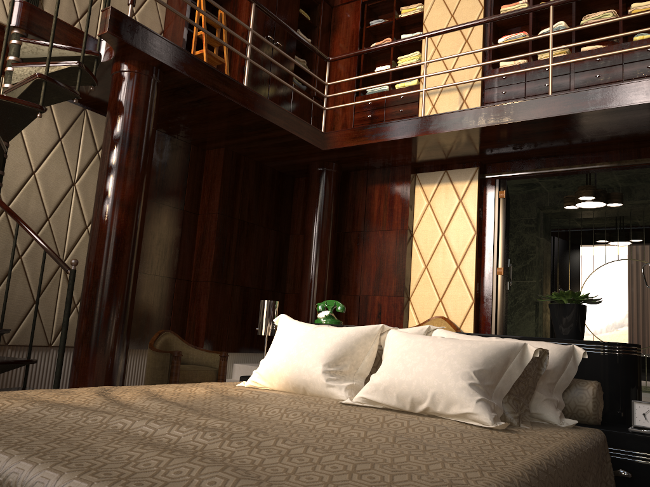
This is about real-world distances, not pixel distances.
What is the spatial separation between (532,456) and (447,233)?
3.82m

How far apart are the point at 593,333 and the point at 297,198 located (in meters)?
3.43

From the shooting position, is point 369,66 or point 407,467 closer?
point 407,467

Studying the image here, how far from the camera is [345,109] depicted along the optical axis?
5.90m

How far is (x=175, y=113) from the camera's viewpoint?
436 cm

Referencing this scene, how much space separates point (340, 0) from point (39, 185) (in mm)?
3869

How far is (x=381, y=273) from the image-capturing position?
517 centimetres

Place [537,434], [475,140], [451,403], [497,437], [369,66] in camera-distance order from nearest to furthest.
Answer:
[497,437] < [537,434] < [451,403] < [475,140] < [369,66]

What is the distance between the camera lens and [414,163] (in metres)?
5.15

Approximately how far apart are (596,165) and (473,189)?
38.4 inches

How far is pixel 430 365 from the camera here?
1.75 meters

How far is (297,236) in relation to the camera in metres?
5.79

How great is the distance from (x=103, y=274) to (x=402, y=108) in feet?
11.1

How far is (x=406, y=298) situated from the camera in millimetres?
5032

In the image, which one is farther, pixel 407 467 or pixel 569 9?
pixel 569 9

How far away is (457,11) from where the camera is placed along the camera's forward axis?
5.30 metres

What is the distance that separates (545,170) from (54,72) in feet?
12.2

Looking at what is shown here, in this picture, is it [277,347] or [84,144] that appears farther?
[84,144]

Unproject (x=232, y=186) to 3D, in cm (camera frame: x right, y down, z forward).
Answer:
(-85, -53, 515)

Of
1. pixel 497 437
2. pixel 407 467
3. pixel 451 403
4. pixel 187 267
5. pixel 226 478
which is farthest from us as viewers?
pixel 187 267

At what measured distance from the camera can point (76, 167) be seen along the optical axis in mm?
4160

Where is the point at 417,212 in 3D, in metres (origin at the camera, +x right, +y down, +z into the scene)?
(0.85, -0.29, 5.17)

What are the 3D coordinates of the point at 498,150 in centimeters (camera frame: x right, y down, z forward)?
(143, -77, 465)
